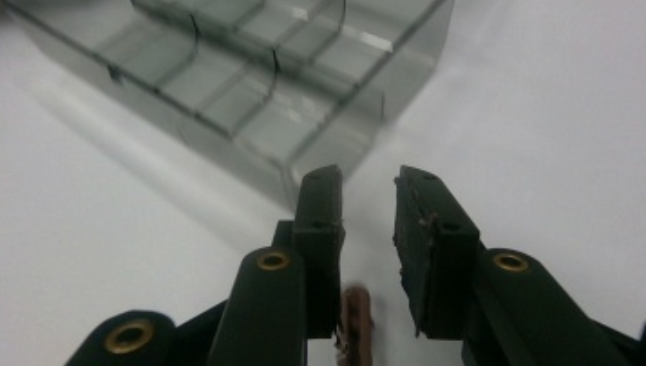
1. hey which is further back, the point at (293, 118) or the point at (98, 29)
The point at (98, 29)
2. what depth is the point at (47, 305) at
0.153 meters
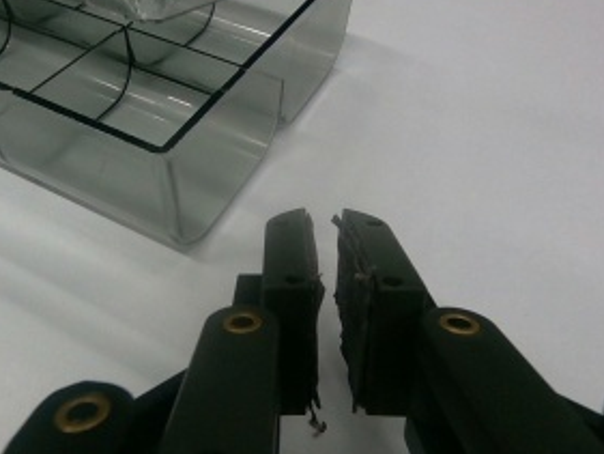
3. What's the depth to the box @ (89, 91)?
0.172 meters
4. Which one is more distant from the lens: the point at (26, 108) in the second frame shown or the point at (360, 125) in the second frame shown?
The point at (360, 125) in the second frame shown
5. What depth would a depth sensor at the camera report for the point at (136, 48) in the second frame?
0.189 meters
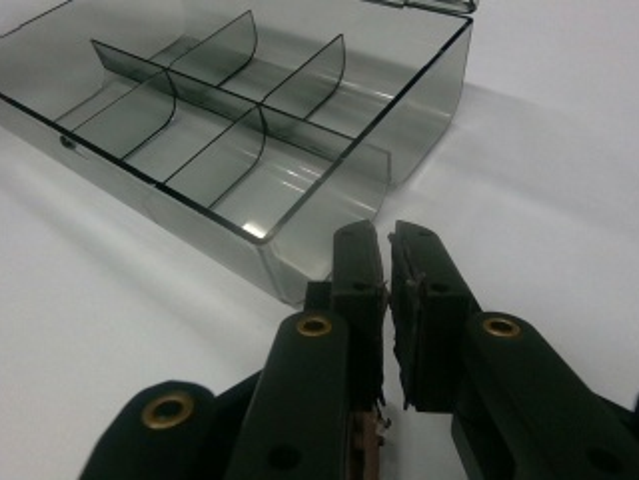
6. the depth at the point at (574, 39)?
0.220 meters
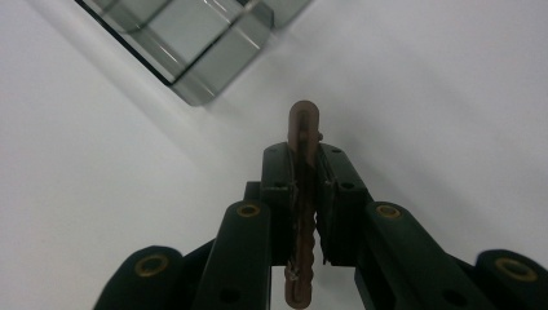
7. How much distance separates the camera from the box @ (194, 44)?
0.161 meters
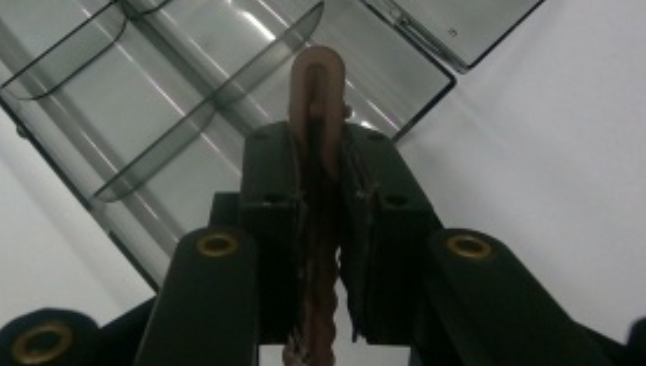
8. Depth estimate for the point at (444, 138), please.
0.226 meters
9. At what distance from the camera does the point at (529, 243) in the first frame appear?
0.151 meters
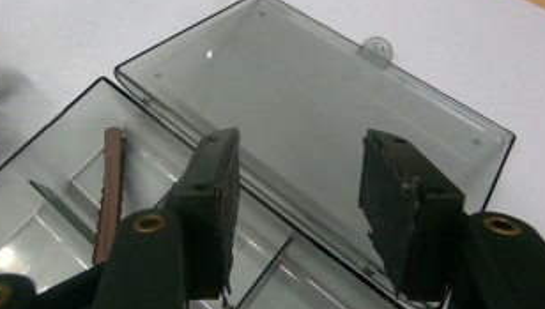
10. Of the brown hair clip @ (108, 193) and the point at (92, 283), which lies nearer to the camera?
The point at (92, 283)
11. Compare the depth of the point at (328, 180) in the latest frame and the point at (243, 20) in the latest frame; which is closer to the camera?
The point at (328, 180) in the latest frame
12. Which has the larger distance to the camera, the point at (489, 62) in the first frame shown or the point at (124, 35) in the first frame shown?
The point at (124, 35) in the first frame shown
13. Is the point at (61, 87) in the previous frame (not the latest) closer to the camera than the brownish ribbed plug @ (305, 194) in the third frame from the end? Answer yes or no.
No
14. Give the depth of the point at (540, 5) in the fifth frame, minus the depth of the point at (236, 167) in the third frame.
0.054 meters
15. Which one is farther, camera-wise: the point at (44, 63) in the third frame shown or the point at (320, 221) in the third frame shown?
The point at (44, 63) in the third frame shown
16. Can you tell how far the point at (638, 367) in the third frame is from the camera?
0.122 meters
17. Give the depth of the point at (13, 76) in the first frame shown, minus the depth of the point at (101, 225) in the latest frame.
0.055 meters
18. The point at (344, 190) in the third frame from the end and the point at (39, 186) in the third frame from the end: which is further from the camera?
The point at (39, 186) in the third frame from the end
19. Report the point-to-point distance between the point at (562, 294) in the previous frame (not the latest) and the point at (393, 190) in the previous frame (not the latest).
0.165 meters
